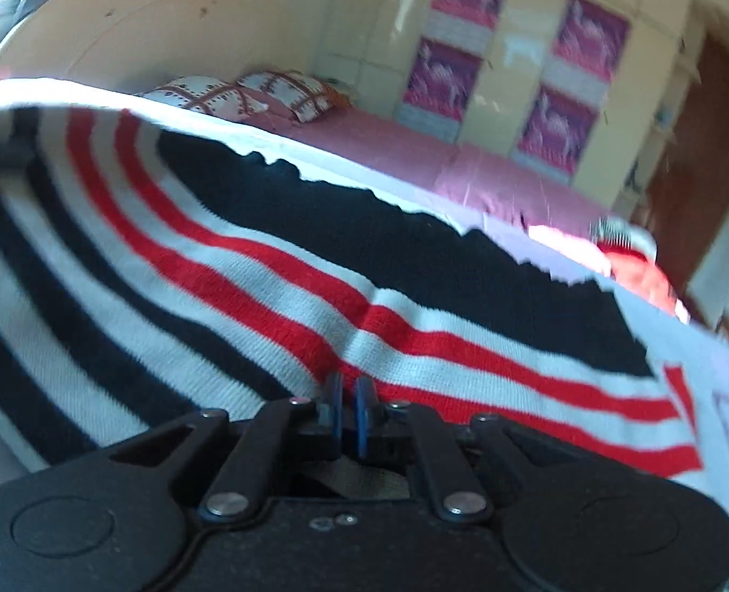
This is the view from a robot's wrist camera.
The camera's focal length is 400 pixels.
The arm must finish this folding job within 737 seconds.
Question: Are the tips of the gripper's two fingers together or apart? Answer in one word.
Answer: Together

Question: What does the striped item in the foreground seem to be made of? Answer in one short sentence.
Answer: It seems to be made of knitted fabric.

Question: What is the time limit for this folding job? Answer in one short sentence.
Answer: The time limit is 737 seconds.

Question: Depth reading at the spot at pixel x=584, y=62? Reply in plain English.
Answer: The picture puts the spot at pixel x=584, y=62 at a depth of 1.77 m.

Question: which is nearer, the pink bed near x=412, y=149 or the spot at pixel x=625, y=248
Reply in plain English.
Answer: In the depth comparison of the pink bed near x=412, y=149 and the spot at pixel x=625, y=248, the closer one is the spot at pixel x=625, y=248.

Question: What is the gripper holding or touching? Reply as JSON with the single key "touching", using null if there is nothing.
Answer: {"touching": "striped knit fabric"}

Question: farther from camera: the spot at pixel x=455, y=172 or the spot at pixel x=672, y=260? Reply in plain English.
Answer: Between the spot at pixel x=455, y=172 and the spot at pixel x=672, y=260, the object deeper in the scene is the spot at pixel x=672, y=260.

